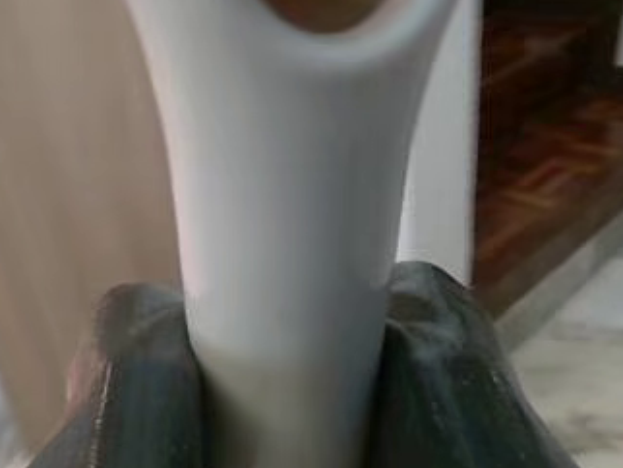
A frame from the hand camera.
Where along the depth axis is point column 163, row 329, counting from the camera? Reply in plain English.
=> Looks like 7.5 cm.
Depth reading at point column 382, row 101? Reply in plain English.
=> 6.5 cm or so.
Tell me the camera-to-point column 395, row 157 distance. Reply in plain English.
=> Roughly 6.9 cm from the viewpoint.
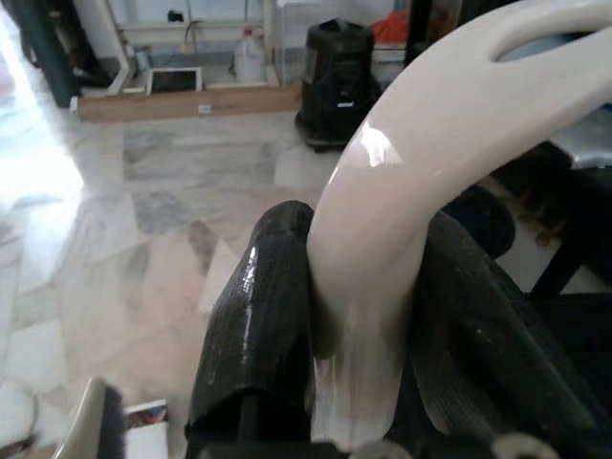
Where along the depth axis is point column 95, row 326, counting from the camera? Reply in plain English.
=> Looks like 88.8 cm.
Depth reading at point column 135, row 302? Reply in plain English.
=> 93.7 cm or so.
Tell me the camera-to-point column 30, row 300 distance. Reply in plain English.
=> Roughly 94.2 cm from the viewpoint.
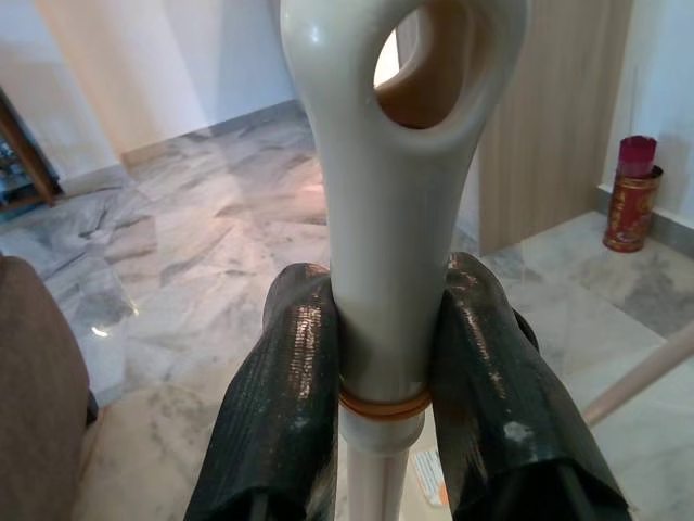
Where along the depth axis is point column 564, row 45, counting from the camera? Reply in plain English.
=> Looks like 103.5 cm.
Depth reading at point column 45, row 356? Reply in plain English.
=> 87.7 cm or so.
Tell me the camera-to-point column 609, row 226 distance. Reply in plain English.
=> Roughly 122.5 cm from the viewpoint.
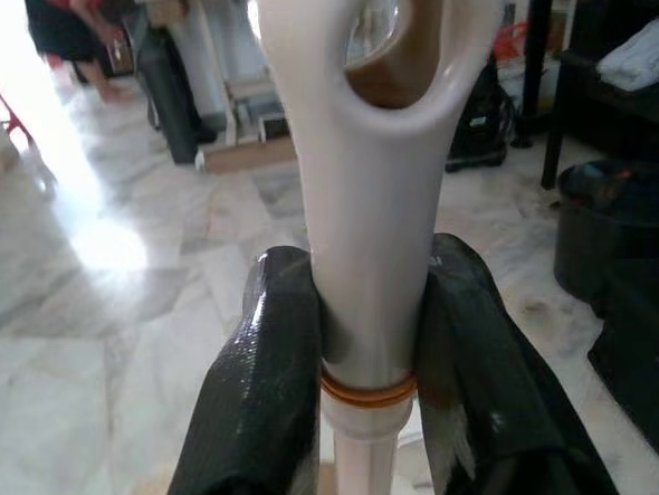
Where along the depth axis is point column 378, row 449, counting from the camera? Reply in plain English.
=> Looks like 12.4 cm.
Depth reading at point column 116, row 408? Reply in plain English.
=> 103.1 cm or so.
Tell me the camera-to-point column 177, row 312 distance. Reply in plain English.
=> Roughly 126.6 cm from the viewpoint.
